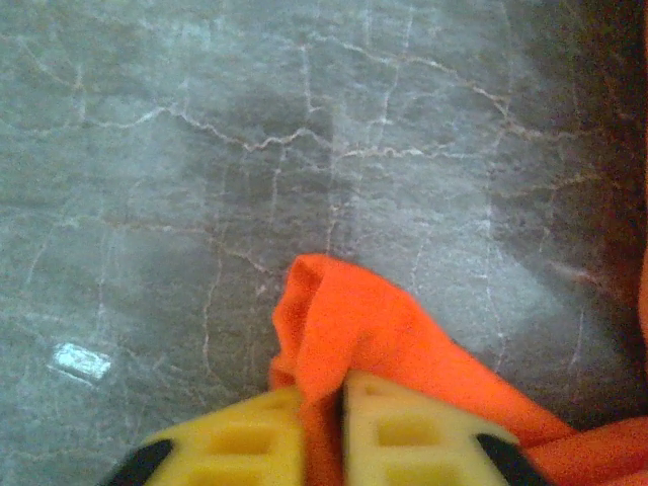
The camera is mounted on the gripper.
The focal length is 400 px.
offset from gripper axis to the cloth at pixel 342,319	0.4 centimetres to the right, 2.2 centimetres up.
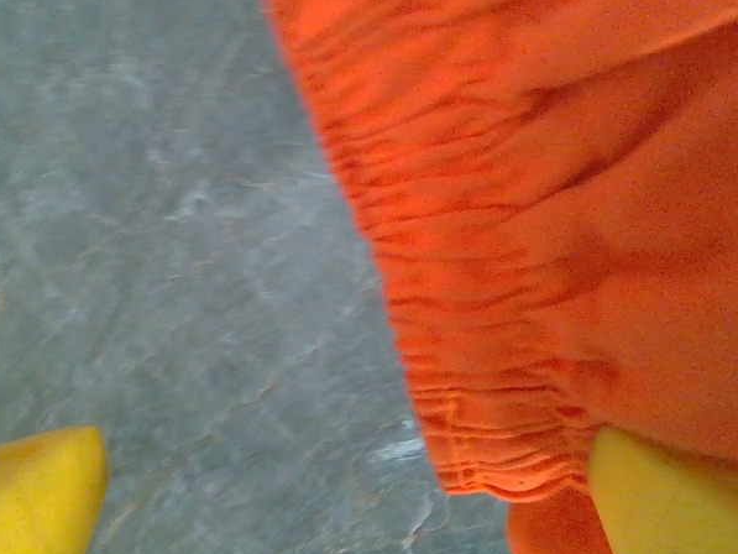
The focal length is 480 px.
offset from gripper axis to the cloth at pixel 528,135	5.5 centimetres to the right, 4.4 centimetres up.
